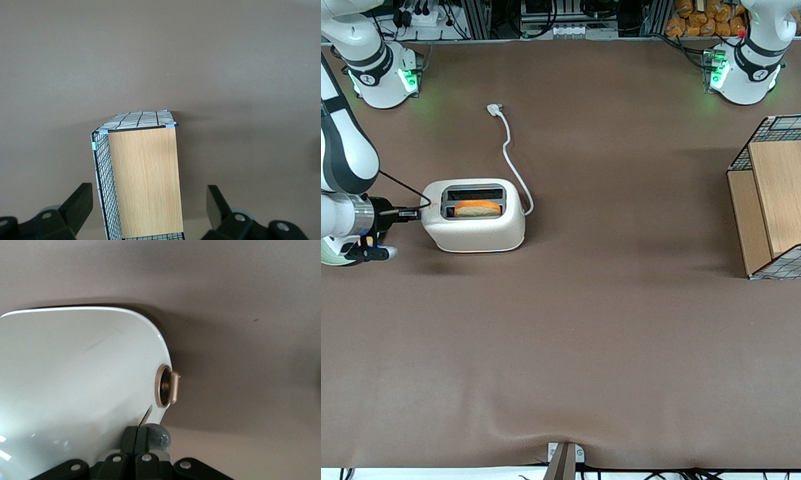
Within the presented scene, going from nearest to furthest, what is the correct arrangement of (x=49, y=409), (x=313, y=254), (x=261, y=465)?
(x=49, y=409)
(x=313, y=254)
(x=261, y=465)

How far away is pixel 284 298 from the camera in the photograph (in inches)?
7.38

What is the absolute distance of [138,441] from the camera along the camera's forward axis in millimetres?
129

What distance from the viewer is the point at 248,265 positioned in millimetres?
183

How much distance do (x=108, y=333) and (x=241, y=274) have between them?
115mm

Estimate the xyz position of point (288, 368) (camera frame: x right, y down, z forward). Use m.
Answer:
(0.117, 0.007, 0.216)

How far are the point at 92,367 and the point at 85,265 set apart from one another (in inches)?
5.03

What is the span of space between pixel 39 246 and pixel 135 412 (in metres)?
0.19

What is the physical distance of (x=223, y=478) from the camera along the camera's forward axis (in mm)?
93

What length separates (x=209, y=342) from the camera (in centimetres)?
22.6

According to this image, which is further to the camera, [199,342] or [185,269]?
[199,342]

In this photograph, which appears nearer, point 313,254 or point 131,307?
point 313,254

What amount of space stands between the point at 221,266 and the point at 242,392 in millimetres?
129

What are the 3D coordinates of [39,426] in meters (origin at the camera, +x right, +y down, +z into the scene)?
(-0.060, 0.033, 0.114)

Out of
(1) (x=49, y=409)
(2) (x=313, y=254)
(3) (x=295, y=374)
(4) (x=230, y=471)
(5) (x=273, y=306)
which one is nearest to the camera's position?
(1) (x=49, y=409)

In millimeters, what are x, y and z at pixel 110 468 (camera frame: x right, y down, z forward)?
(-21, 47, 101)

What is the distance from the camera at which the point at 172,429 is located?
30.5 cm

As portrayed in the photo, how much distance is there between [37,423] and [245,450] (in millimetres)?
250

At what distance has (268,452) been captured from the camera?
0.28 meters

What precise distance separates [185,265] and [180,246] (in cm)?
1.5

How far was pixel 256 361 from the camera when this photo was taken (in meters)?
0.22

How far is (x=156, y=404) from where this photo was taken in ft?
0.63
